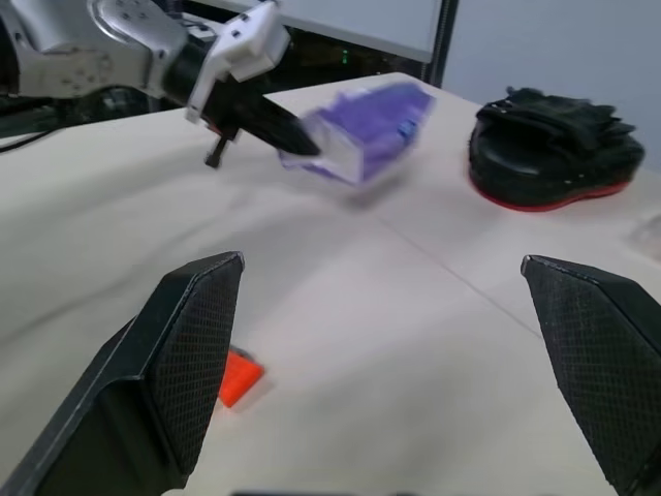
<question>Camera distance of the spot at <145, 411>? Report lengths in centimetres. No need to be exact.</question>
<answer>Looks like 6 cm.</answer>
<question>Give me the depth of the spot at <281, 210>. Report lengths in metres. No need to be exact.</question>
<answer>Estimated at 0.43 m.</answer>
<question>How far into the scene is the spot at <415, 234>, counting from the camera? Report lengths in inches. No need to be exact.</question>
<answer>Around 16 in.</answer>
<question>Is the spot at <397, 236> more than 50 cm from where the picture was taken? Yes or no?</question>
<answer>no</answer>
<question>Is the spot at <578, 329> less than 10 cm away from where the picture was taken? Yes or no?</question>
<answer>yes</answer>
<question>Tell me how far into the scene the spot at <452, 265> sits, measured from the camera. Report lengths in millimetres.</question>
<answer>The camera is 365 mm from the spot at <452, 265>.</answer>
